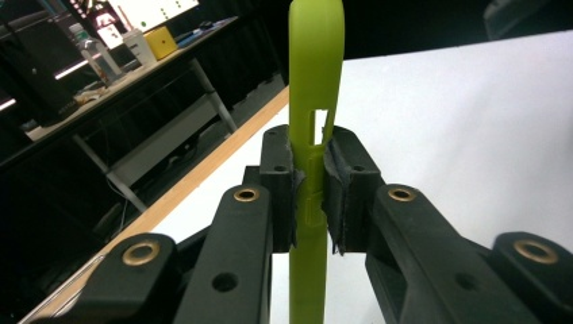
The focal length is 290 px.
[request] How far off is the surface at column 61, row 61 from whoever took this picture (m)? Leave out the unit.
[reply] 1.29
[request] Can you tell if the surface at column 143, row 151 is more than 4 metres away from the camera? Return a boolean.
[reply] false
[request] How far off is the surface at column 41, row 218 from whoever took this picture (m)? Leave out the unit.
[reply] 1.29
[request] the camera and the surface at column 95, row 220 more than 0.7 metres apart? Return a boolean.
[reply] true
[request] Is the surface at column 402, row 219 in front of the surface at column 77, row 87, as seen from the camera? Return a boolean.
[reply] true
[request] Taking depth into account, what's the distance between the surface at column 143, row 151 and the surface at column 41, row 218 (m)? Leave out the unit.
[reply] 0.55
[request] Depth of the surface at column 73, row 168 from the viewer (m)? Leave out the unit.
[reply] 1.57
